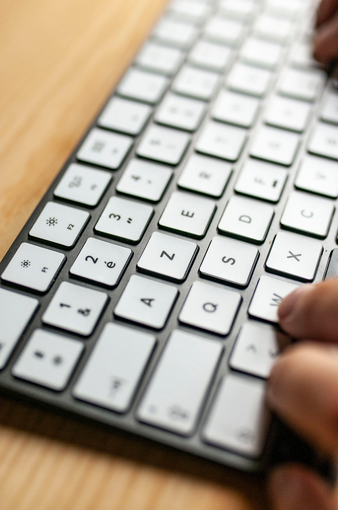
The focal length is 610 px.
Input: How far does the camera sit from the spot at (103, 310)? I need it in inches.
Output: Roughly 6.6 in.
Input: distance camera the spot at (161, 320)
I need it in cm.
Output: Roughly 16.6 cm.
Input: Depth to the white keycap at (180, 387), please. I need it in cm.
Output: Roughly 15.5 cm.
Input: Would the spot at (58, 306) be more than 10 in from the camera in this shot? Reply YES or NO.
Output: NO.
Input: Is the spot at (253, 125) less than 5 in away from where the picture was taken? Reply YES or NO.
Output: NO.
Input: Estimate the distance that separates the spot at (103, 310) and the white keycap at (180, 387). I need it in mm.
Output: Roughly 31 mm.
